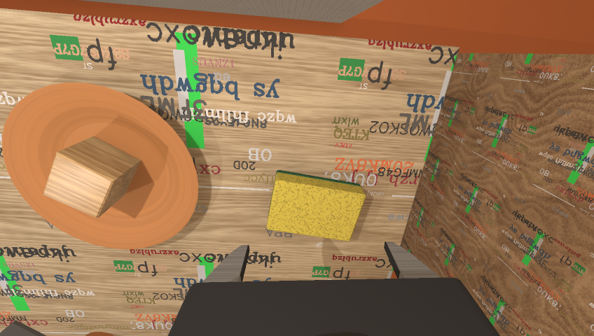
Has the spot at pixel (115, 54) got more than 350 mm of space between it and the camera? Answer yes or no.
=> No
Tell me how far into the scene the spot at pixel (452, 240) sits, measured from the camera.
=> 603 mm
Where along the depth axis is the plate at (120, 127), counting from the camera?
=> 271 mm
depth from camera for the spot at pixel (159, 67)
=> 252 mm
